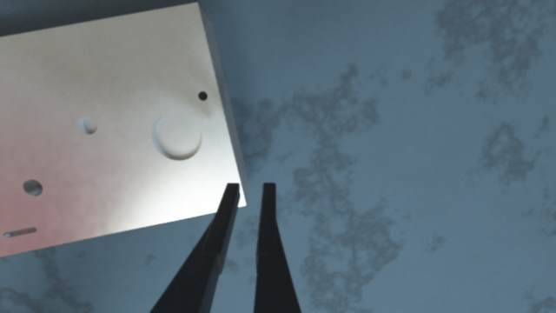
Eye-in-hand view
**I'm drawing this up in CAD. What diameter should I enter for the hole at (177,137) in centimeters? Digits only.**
3.3

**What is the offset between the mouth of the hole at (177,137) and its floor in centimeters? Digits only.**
0.5

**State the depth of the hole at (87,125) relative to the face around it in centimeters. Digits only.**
0.5

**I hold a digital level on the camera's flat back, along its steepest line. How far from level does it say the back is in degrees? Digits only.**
15

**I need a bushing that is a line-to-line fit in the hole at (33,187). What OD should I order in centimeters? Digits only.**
1.2

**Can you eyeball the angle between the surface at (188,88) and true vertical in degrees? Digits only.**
90

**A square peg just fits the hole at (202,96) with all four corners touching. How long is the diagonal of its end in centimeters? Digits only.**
0.6

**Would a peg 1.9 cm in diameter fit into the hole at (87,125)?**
no

